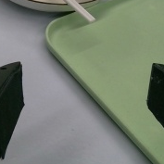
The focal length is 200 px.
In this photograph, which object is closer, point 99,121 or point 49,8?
point 99,121

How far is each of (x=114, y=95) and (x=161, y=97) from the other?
0.341ft

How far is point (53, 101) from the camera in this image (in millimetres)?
186

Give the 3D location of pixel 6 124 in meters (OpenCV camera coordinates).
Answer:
(-0.030, 0.017, 0.077)

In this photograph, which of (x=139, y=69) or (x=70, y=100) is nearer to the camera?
(x=70, y=100)

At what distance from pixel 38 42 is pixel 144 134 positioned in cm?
14.2

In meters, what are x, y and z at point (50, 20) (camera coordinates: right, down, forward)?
(-0.039, -0.076, 0.246)

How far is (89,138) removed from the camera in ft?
0.568

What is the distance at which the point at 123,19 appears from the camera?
27.6 centimetres

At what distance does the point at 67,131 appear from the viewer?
17.2cm

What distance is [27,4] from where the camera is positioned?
0.722 feet

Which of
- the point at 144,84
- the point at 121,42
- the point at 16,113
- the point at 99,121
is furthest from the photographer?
the point at 121,42

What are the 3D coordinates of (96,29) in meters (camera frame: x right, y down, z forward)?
(0.018, -0.066, 0.252)

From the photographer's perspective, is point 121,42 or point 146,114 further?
point 121,42

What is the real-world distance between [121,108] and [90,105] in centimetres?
2.9

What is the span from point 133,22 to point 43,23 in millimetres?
122

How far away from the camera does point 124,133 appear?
0.182 m

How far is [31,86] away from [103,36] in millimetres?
111

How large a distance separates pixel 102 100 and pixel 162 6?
214 mm

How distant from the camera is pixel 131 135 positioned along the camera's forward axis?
6.86 inches

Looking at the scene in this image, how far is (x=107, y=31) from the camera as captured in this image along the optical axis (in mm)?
254

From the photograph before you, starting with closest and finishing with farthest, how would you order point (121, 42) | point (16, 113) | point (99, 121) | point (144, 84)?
point (16, 113), point (99, 121), point (144, 84), point (121, 42)

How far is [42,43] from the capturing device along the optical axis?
22.2cm
